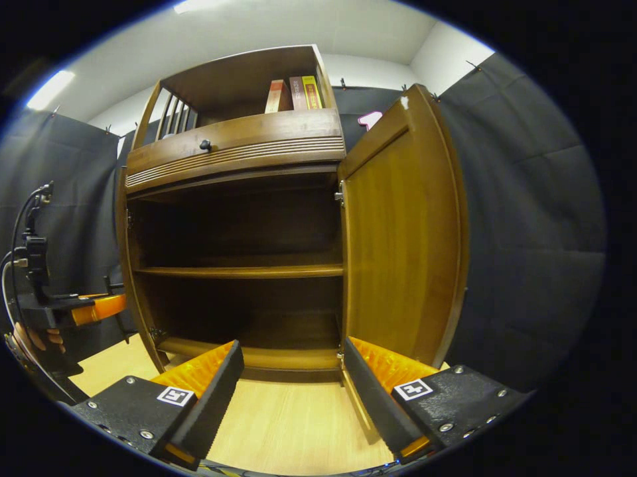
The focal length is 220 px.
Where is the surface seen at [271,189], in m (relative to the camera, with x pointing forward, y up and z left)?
(0.640, 0.176, 0.144)

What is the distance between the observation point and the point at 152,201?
1.639ft

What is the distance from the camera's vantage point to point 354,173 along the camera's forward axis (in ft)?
1.010

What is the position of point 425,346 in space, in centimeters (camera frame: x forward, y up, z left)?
(13.0, -9.3, -8.9)

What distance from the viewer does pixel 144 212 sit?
1.540 ft

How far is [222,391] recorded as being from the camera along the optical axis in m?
0.079

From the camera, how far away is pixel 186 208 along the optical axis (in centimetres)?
71.7

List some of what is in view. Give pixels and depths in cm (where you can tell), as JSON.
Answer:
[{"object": "double-door shoe cabinet", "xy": [235, 150], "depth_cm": 39.6}, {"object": "pale wooden desk", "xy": [283, 423]}, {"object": "single shelf", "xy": [242, 270], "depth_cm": 44.4}]

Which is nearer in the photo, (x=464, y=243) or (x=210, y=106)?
(x=464, y=243)

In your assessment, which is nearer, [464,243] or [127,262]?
[464,243]

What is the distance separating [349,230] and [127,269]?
56.3 cm

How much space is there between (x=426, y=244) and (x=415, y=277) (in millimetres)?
35

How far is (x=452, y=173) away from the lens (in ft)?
0.343

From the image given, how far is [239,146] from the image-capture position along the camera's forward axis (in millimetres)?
396

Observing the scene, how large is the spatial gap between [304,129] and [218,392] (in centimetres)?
48.2

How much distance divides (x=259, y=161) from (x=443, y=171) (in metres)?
0.370

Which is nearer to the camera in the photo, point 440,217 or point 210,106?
point 440,217

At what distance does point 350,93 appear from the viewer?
912 millimetres
